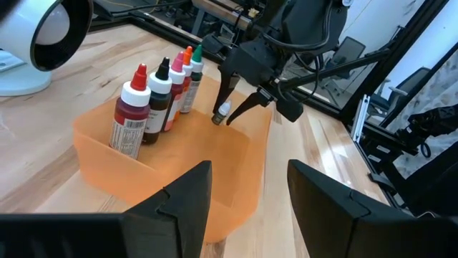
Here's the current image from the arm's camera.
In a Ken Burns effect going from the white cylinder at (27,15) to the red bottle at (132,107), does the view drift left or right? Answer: right
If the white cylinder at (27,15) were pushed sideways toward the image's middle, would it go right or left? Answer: right
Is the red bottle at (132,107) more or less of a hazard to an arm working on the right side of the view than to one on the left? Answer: less
